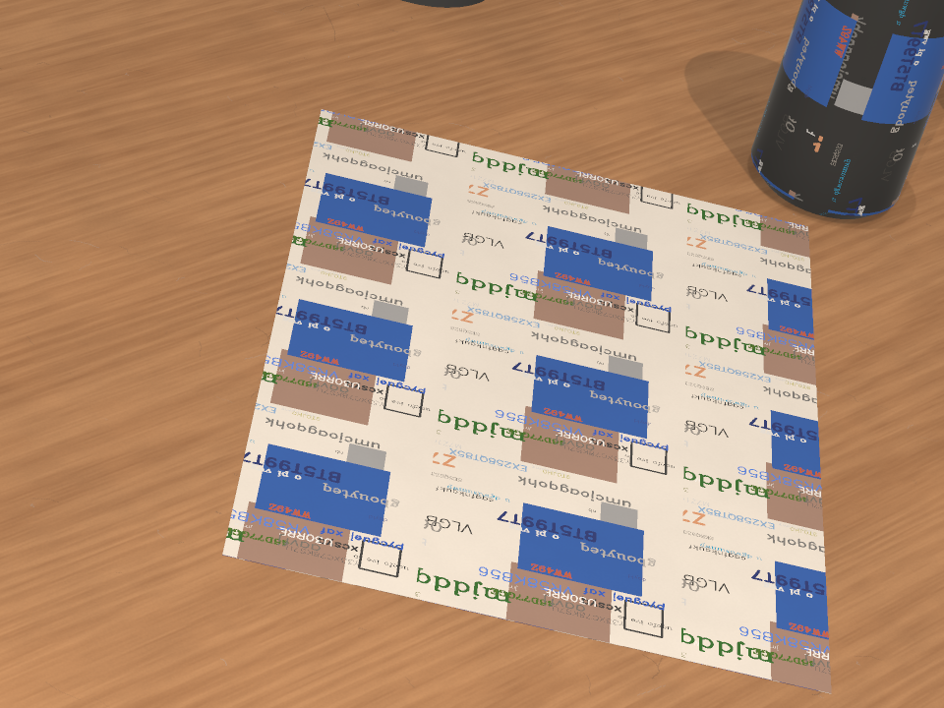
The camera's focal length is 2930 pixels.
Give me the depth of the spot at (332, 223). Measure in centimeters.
114.8
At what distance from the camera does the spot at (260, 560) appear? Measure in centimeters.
97.4
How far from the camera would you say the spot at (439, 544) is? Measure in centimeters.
100.3
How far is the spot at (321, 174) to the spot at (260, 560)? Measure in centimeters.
24.5
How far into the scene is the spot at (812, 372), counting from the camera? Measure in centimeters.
114.3
